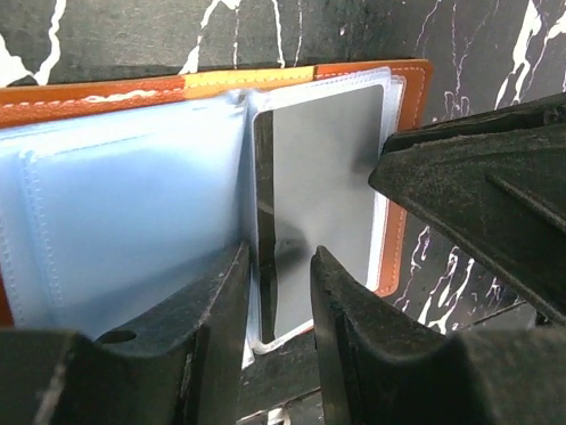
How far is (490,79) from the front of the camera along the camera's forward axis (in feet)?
0.650

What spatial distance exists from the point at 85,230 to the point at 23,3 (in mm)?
52

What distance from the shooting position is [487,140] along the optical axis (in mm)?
129

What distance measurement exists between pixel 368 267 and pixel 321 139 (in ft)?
0.229

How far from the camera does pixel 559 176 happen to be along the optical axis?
0.406 ft

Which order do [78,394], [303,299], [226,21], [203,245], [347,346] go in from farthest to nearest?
[303,299], [203,245], [226,21], [347,346], [78,394]

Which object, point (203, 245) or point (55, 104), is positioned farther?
point (203, 245)

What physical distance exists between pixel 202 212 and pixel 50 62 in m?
0.055

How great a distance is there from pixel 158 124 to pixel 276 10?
46mm

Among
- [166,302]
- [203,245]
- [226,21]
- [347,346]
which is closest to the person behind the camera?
[347,346]

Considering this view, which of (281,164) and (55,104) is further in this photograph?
(281,164)

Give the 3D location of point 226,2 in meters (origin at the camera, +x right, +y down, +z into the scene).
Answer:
(-0.015, -0.054, 0.114)

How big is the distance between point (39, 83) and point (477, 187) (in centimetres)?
12.0

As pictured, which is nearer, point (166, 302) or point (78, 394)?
point (78, 394)

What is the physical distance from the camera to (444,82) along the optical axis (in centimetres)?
18.0

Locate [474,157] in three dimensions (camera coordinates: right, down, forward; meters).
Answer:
(0.056, -0.016, 0.131)

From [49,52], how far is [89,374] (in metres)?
0.083

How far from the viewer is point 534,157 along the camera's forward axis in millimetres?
125

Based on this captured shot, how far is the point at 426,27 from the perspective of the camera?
0.160 m

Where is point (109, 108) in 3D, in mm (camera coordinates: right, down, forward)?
(-42, -25, 107)

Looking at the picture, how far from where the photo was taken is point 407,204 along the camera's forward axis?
0.144 meters

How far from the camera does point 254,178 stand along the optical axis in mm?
133

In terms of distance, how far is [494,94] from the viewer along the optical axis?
8.08 inches
